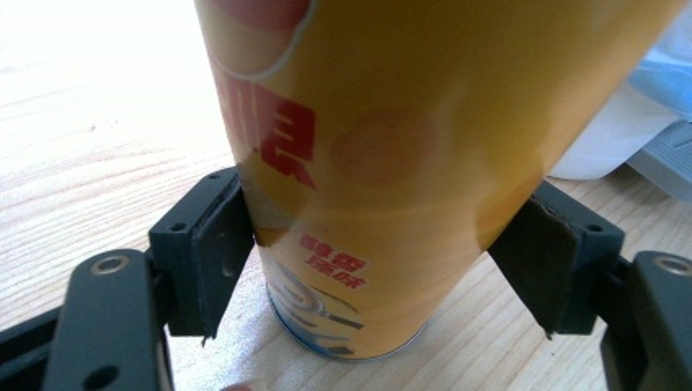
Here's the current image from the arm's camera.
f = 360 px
(1) What distance is there between the spot at (258,310) and the can at (392,147)?
Solution: Around 10.7 centimeters.
(2) Which object has the greater depth, the spot at (573,367) or the spot at (341,248)?
Solution: The spot at (573,367).
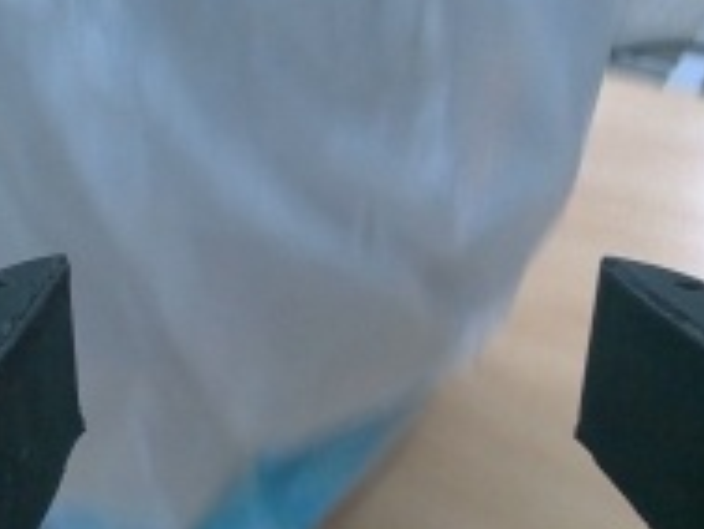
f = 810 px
(3) What distance is there between the spot at (616,180) and the spot at (229,16)?
Solution: Around 35.2 centimeters.
(4) Which object has the greater depth, the bag at (180,98) or the spot at (646,236)?
Solution: The spot at (646,236).
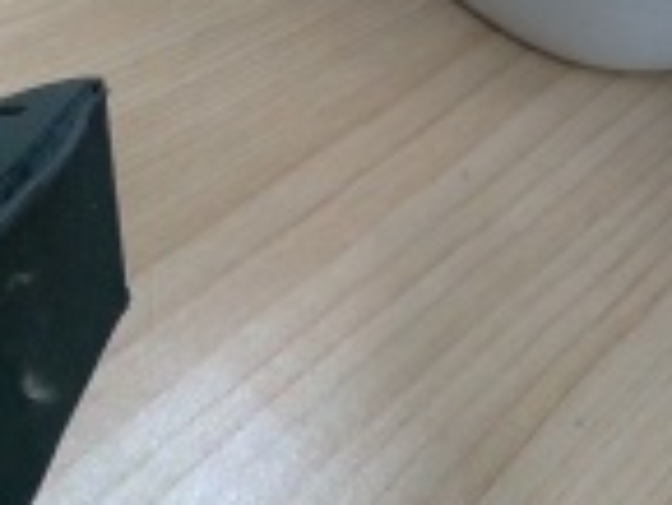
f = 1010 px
(5) What distance is there between the spot at (641,423) and the spot at (104,414)?
Solution: Around 9.9 centimeters.
(6) Which object has the greater depth, the spot at (104,414) or the spot at (470,173)?
Solution: The spot at (470,173).
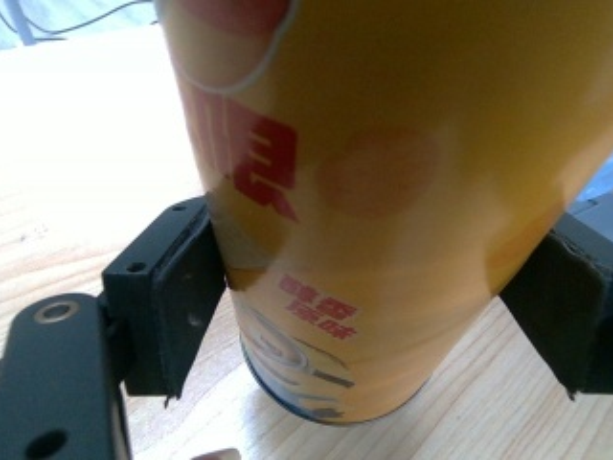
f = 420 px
(7) What distance is there between the spot at (604,319) and the can at (368,192)?
Solution: Around 5.4 centimeters.
(8) Which object has the greater depth, the spot at (54,81) or the can at (368,192)?
Solution: The spot at (54,81).
